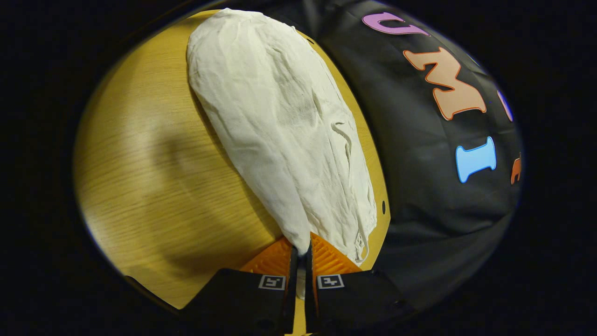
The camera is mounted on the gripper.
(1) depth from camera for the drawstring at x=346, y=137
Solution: 30 cm
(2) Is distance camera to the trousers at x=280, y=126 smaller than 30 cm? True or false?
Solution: true
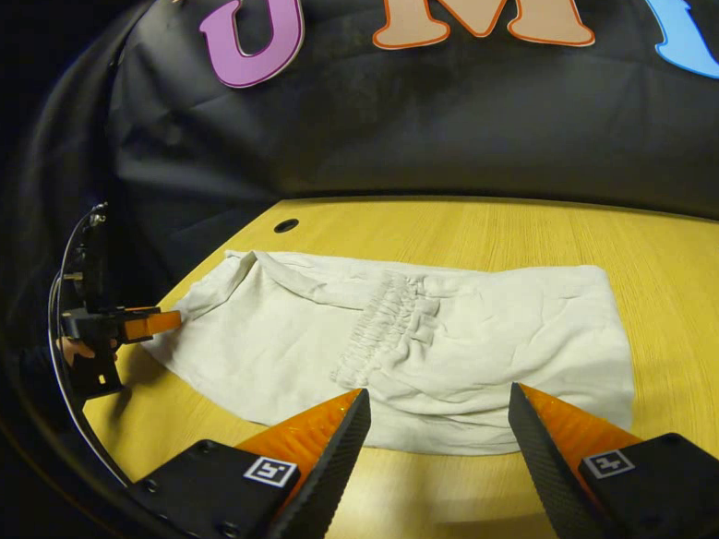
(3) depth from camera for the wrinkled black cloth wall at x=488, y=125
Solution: 38 cm
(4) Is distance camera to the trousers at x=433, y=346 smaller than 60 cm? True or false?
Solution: true
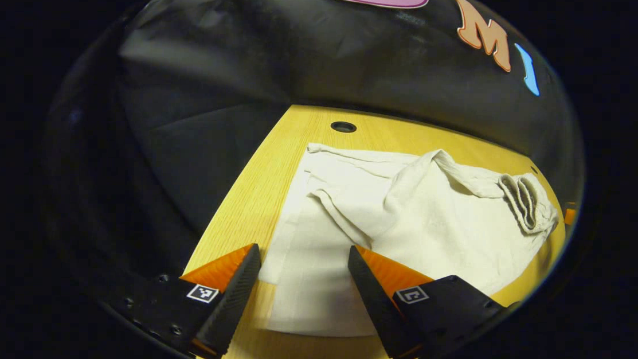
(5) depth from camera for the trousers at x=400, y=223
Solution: 16 cm
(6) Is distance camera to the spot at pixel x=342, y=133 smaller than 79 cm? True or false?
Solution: true
